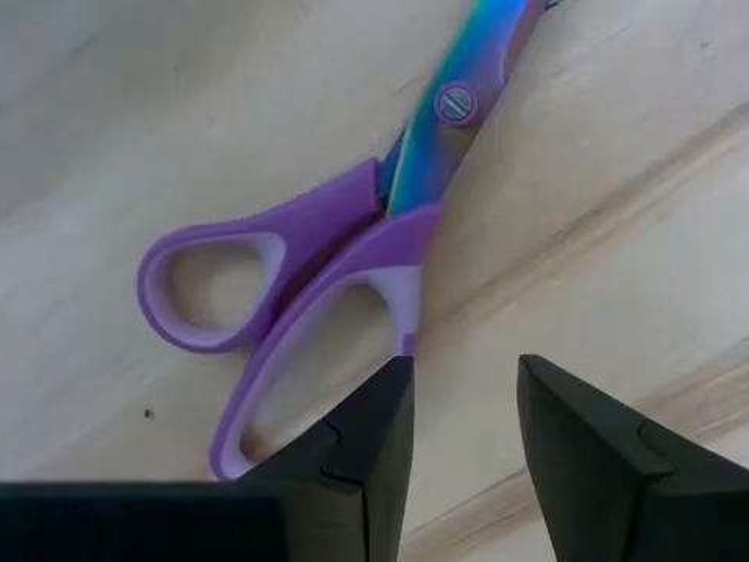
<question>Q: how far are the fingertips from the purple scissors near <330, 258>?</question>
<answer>Roughly 0.045 m.</answer>
